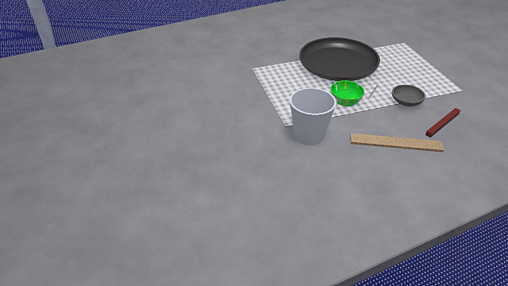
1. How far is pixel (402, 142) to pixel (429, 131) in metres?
0.059
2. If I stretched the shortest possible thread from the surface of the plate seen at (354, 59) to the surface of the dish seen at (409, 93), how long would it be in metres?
0.061
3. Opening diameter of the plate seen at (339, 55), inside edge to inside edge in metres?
0.165
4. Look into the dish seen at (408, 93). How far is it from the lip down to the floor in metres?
0.013
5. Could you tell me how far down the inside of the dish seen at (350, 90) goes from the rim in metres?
0.019
